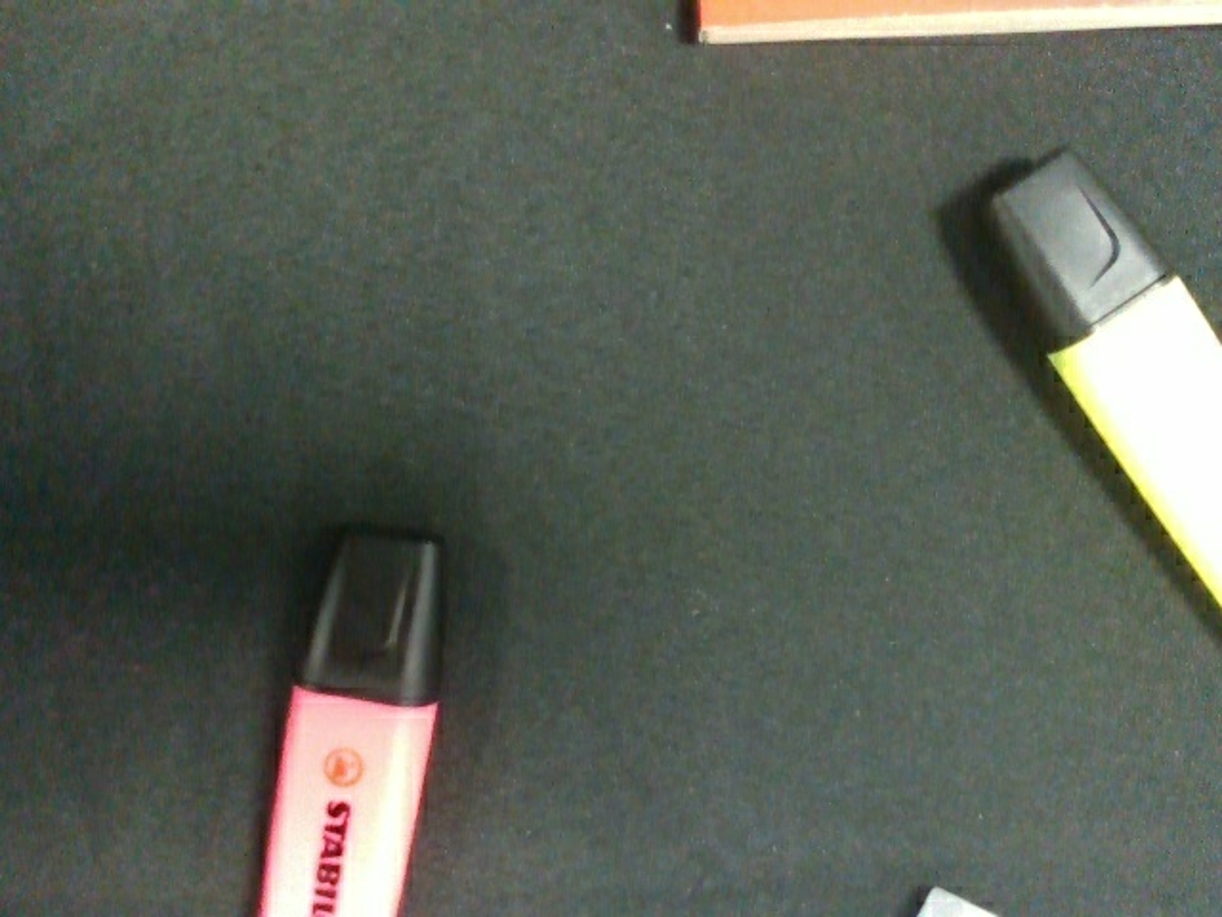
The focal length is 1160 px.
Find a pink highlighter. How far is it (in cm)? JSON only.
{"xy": [365, 765], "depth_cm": 21.3}
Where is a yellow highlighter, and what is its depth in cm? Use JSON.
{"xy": [1127, 365], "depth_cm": 21.4}
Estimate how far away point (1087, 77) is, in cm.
22.6
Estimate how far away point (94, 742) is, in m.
0.230
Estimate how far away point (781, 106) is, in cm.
22.7
